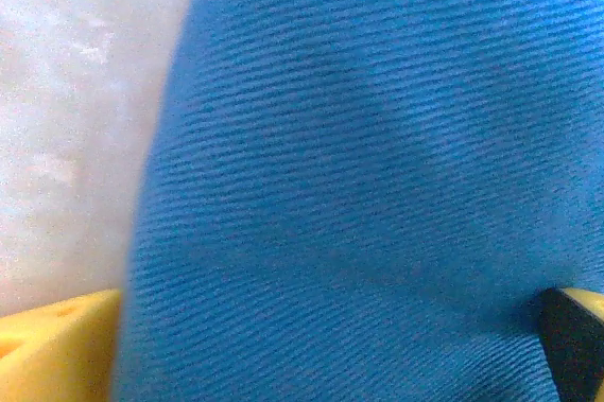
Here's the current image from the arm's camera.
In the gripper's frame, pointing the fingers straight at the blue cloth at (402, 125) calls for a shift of 1.2 centimeters to the right and 4.1 centimeters up.
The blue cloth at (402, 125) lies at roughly 8.3 centimeters from the camera.
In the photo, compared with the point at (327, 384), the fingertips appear higher.
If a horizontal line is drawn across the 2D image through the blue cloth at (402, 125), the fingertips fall below it.
